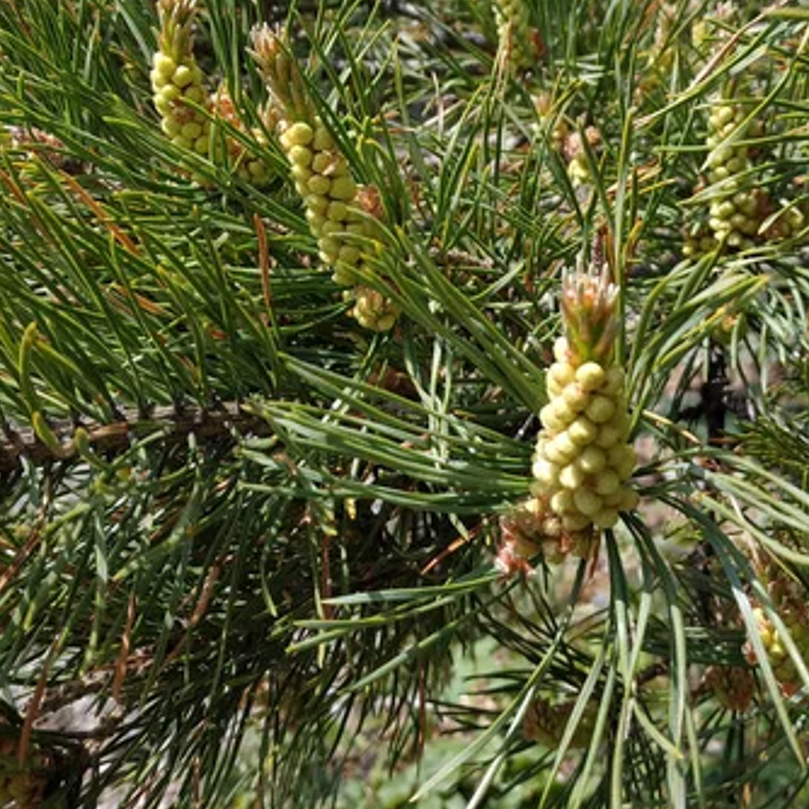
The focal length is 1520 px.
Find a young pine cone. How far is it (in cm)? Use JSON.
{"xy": [582, 429], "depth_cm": 25.9}
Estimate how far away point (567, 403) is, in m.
0.258
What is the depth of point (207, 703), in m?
0.366
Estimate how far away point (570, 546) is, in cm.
27.8
